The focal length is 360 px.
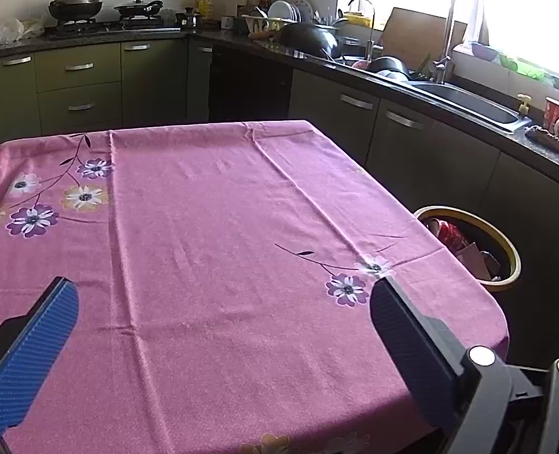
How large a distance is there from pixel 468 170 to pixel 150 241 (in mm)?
825

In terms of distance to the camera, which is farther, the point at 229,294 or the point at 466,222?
the point at 466,222

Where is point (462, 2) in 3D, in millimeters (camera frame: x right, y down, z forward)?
(836, -910, 1158)

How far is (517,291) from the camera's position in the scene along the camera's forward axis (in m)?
0.822

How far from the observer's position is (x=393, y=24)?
4.597 ft

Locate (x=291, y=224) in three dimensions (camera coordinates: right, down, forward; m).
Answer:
(0.016, -0.003, 0.468)

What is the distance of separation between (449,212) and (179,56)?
5.644ft

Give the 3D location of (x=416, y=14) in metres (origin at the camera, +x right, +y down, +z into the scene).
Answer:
(0.653, -0.907, 1.301)

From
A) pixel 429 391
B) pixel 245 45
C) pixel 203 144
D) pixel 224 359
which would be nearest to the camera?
pixel 429 391

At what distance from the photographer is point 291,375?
28.7 centimetres

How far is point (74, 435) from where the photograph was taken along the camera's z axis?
0.198 m

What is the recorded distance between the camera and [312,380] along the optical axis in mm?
286

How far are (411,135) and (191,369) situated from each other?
2.989 ft

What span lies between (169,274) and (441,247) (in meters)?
0.364

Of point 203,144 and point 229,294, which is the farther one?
point 203,144

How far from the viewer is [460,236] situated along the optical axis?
0.626m

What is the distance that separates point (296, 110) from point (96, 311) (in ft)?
3.808

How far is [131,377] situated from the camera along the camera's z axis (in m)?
0.255

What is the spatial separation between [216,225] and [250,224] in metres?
0.043

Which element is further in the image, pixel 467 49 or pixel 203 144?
pixel 467 49

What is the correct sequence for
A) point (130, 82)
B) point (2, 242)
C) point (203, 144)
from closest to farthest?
point (2, 242), point (203, 144), point (130, 82)

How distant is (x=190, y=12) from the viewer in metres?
1.884

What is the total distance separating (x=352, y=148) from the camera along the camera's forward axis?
116.2 cm
